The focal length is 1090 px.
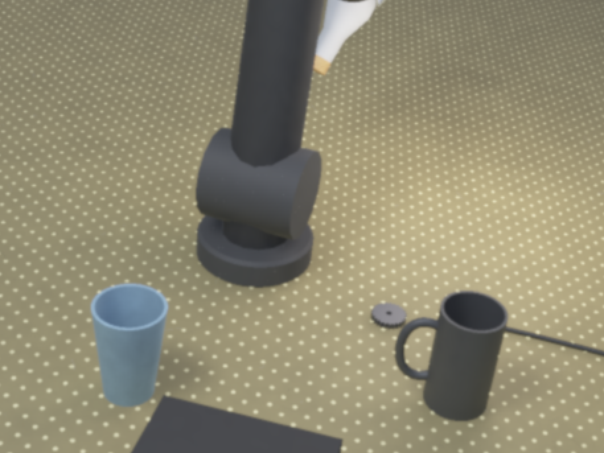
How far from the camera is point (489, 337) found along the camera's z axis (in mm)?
1013

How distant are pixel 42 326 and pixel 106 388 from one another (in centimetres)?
13.2

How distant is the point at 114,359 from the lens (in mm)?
1008

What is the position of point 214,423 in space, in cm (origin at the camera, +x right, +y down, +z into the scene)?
(-7.3, 16.5, 91.9)

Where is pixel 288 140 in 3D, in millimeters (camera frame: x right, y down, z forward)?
(-14, -92, 1167)

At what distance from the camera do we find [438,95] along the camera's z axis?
1.681 meters

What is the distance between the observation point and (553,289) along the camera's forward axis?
1.271 metres

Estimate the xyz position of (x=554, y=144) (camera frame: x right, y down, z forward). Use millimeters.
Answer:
(371, -121, 1581)

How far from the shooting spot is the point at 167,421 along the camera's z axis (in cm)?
91.6

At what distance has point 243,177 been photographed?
1173 mm

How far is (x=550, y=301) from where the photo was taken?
4.102 ft

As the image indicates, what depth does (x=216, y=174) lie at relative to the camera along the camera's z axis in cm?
118.0

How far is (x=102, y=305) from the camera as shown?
102.7 centimetres
